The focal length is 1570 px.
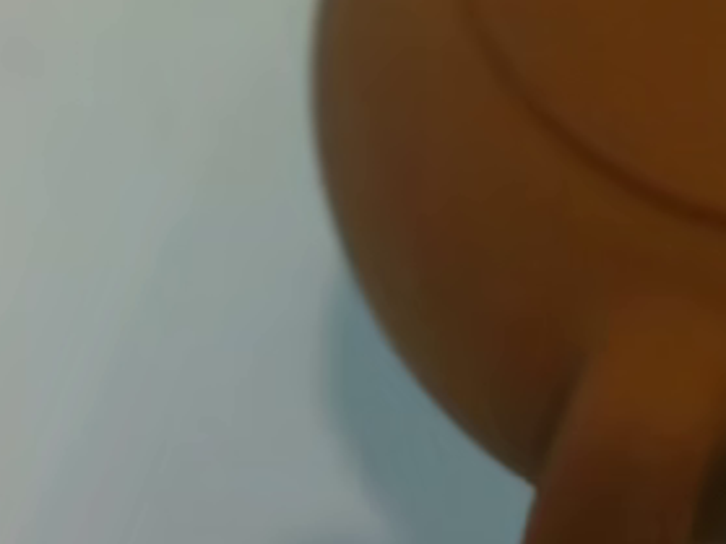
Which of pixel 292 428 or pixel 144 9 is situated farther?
pixel 144 9

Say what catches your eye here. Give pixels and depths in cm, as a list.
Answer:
- handle (607,540): 9.6 cm

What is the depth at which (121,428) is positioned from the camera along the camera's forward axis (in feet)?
1.099

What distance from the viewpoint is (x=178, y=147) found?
359 mm

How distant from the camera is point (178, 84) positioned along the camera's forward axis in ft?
1.199

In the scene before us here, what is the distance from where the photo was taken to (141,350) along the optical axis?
0.341m

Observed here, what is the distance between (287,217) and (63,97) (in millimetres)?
70

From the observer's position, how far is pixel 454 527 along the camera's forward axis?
29.7 centimetres

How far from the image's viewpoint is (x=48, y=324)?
353mm

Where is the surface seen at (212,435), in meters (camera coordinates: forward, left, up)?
(0.326, 0.030, -0.033)

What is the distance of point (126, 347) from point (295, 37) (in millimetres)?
78

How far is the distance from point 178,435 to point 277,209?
0.052 m

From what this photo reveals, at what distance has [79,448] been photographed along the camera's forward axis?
33.7 centimetres

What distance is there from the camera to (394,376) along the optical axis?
315mm

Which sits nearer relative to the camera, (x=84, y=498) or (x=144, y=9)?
(x=84, y=498)

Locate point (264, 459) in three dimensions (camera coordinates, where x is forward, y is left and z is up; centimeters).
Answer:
(31.8, 1.9, -3.7)
